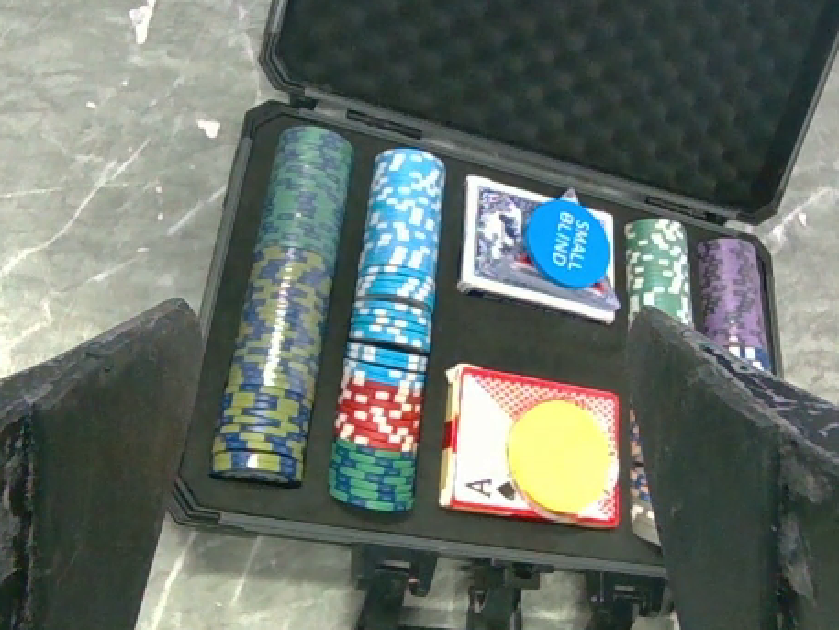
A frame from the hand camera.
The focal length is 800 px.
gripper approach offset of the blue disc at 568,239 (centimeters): 18
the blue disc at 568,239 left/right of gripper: right
